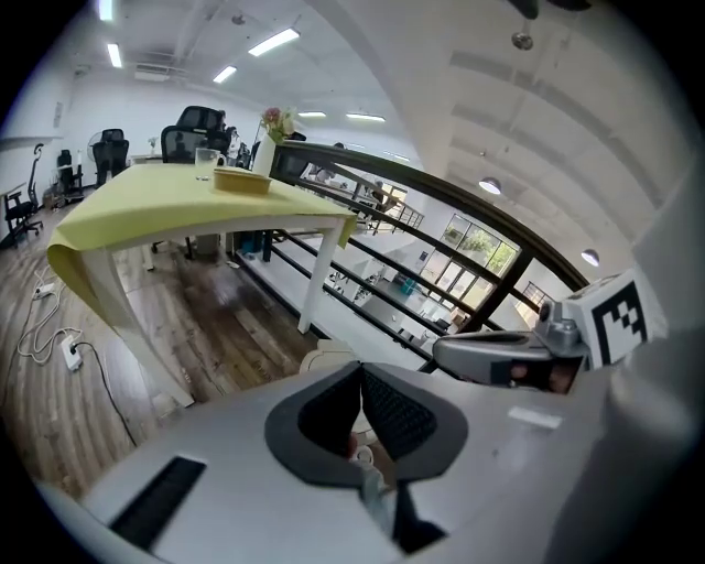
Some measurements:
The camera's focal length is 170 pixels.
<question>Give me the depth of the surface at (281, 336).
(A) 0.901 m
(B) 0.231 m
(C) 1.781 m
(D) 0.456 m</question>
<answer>A</answer>
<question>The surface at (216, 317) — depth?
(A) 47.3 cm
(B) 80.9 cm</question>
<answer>B</answer>
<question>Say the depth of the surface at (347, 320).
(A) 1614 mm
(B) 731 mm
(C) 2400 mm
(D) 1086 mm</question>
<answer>D</answer>
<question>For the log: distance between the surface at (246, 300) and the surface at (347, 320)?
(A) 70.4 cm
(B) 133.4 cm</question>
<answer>A</answer>
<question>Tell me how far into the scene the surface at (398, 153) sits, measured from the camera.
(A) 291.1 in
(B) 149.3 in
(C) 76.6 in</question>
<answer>B</answer>
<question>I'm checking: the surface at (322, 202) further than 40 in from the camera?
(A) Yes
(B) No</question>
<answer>B</answer>
